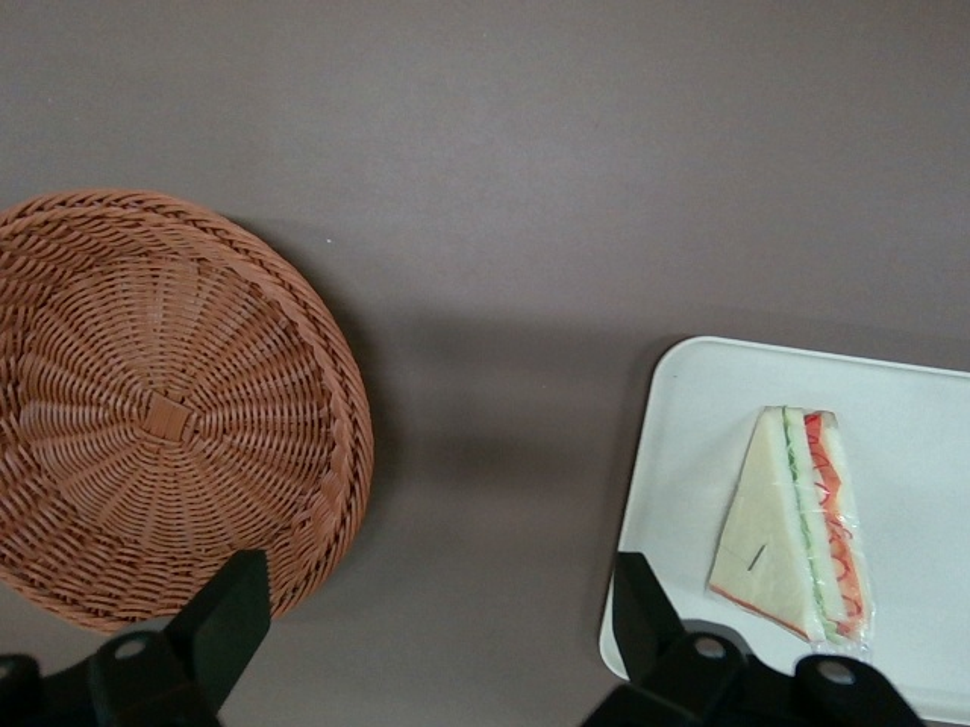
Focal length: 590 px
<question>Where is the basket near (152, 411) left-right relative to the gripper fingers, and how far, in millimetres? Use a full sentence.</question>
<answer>In the left-right direction, the basket near (152, 411) is displaced from the claw by 216 millimetres to the left.</answer>
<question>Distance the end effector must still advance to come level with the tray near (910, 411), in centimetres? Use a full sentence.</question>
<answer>The axial distance from the jaws to the tray near (910, 411) is 23.3 centimetres.</answer>
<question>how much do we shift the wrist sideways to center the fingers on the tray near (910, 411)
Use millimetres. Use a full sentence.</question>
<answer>I need to move sideways to line up with the tray near (910, 411), and the move is 300 millimetres to the right.</answer>
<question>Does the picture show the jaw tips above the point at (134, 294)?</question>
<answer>No.</answer>
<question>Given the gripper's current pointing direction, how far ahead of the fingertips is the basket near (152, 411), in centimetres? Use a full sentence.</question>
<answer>In the pointing direction, the distance still to close between the jaws and the basket near (152, 411) is 23.6 centimetres.</answer>
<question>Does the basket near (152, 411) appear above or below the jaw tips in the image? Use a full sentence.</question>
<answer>The basket near (152, 411) appears above the jaw tips in the image.</answer>
